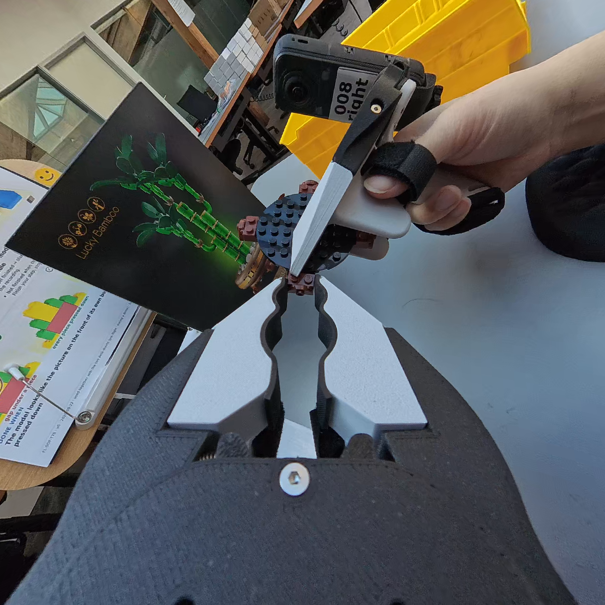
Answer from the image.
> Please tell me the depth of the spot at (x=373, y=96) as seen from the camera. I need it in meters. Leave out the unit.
0.14
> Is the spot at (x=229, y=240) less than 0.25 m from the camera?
no
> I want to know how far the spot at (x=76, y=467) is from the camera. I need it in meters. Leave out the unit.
2.27
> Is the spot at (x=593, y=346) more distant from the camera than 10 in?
no
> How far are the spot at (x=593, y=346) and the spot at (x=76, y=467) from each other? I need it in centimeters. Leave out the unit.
338
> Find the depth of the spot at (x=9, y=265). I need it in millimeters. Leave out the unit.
284
